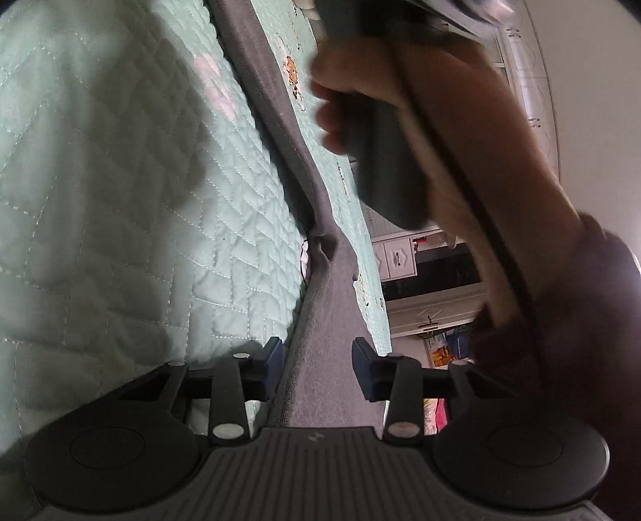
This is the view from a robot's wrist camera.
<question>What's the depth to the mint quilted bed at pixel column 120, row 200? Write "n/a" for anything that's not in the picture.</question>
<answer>~0.081m</answer>
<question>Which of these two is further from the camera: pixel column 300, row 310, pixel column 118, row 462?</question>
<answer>pixel column 300, row 310</answer>
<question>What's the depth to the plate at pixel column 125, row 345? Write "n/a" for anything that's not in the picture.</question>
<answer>n/a</answer>
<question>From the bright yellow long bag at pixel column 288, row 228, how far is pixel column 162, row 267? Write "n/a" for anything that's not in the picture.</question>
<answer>n/a</answer>
